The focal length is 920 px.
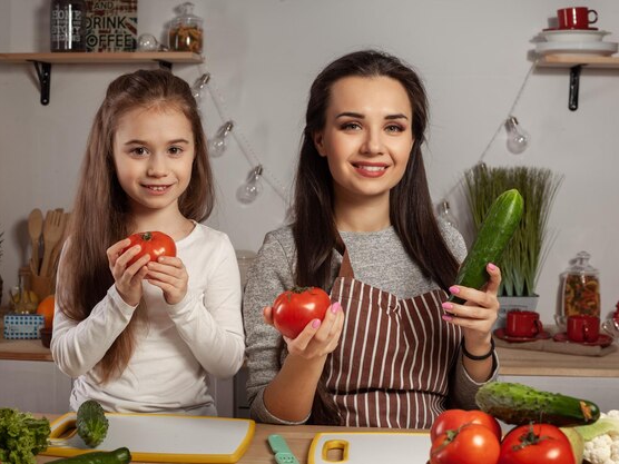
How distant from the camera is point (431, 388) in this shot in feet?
5.58

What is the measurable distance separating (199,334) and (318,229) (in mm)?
344

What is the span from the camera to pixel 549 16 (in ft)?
9.99

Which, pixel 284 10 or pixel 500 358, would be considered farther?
pixel 284 10

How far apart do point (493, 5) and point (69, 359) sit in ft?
6.68

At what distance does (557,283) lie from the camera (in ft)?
10.2

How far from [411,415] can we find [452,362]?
15 cm

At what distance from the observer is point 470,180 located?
10.2 feet

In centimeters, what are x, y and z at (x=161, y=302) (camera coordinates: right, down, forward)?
(-27, 13, 169)

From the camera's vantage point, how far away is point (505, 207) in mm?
1490

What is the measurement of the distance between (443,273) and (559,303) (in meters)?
1.48

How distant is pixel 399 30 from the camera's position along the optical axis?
3.08 meters

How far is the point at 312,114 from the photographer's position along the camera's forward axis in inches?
71.6

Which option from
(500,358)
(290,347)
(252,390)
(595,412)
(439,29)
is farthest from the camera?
(439,29)

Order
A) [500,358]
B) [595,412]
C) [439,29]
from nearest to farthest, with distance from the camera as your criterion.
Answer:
[595,412]
[500,358]
[439,29]

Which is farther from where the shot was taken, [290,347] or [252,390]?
[252,390]

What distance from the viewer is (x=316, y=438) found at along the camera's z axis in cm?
141

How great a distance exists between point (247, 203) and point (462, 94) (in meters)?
0.82

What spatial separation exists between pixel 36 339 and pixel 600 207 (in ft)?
6.15

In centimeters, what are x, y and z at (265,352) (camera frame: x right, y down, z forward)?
(-8, 23, 173)

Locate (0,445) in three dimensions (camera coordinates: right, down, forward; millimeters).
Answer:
(-409, 283, 1217)

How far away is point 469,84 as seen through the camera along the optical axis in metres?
3.08

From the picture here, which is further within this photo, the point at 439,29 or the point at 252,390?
the point at 439,29
